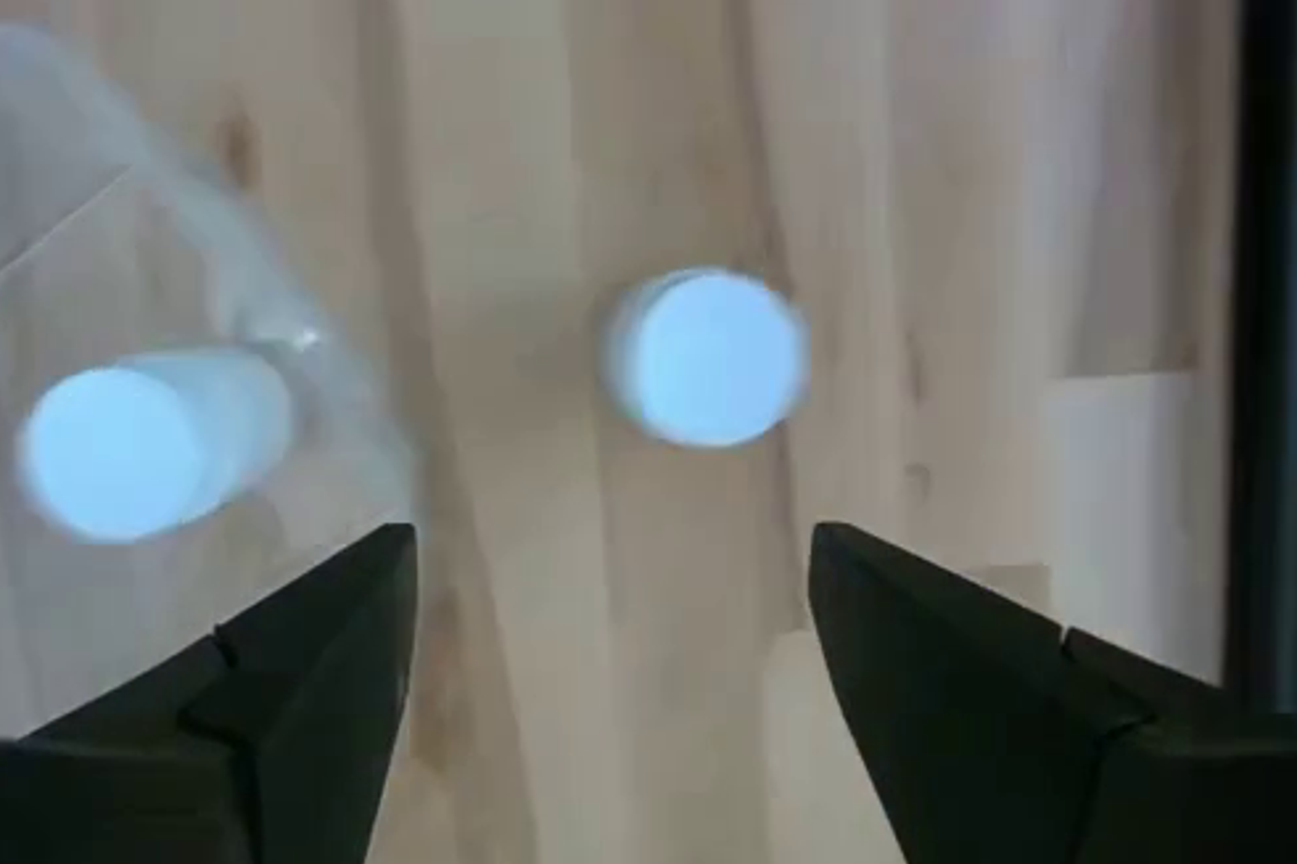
- Could you tell me the width of the white cap near <706, 352>? In cm, please.
= 4.3
- Please tell me the depth of the white cap near <706, 352> as seen from the camera. In cm, please.
= 18.1
